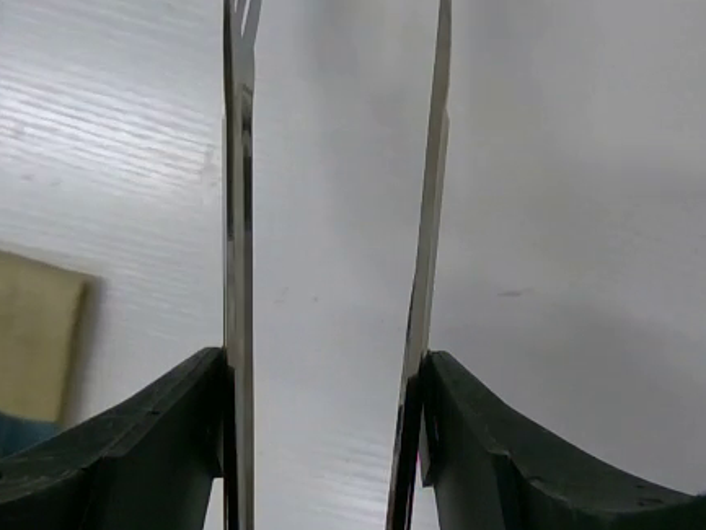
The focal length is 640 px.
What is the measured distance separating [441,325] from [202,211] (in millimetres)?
97

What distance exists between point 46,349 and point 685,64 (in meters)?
0.251

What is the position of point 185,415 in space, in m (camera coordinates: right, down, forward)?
(-0.030, 0.027, 0.115)

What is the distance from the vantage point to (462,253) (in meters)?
0.236

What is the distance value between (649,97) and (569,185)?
0.135 feet

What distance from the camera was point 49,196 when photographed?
9.22 inches

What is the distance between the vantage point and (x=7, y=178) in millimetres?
234

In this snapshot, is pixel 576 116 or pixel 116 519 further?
pixel 576 116

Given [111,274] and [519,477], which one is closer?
[519,477]

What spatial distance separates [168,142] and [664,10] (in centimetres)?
18.1

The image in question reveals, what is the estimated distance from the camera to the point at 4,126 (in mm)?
231

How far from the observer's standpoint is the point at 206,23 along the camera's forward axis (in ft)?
0.742

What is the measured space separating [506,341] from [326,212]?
8.2 centimetres

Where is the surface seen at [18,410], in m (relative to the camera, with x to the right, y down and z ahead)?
(-0.125, 0.054, 0.235)

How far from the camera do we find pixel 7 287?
23.0cm

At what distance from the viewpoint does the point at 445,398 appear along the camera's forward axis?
4.60 inches

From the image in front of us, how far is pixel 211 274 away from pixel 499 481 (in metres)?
0.177

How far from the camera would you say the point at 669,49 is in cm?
22.6

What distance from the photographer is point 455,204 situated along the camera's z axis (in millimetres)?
233

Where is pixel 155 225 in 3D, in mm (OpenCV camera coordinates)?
(-73, -14, 235)
